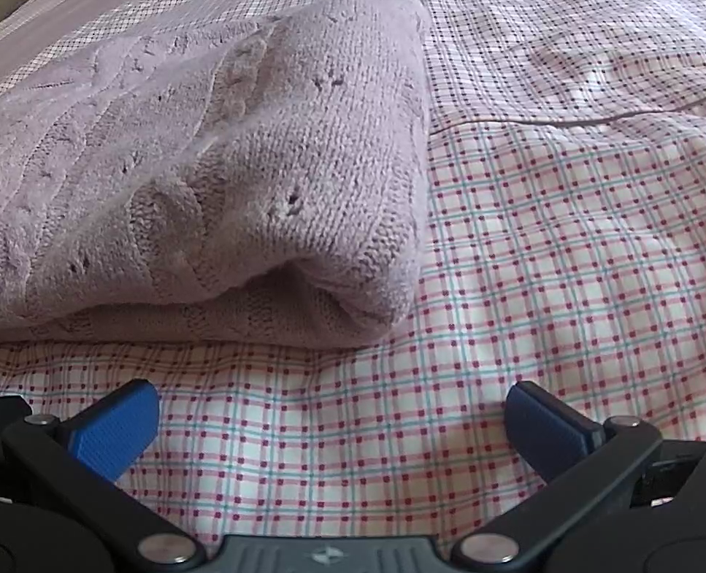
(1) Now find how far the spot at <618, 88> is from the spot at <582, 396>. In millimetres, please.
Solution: approx. 174 millimetres
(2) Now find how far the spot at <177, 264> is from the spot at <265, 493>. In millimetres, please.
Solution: approx. 71 millimetres
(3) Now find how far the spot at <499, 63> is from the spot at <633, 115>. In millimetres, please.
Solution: approx. 99 millimetres
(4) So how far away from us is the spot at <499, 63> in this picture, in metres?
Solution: approx. 0.290 metres
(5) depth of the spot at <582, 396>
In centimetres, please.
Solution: approx. 15.0 centimetres
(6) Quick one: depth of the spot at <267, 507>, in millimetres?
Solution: approx. 149 millimetres
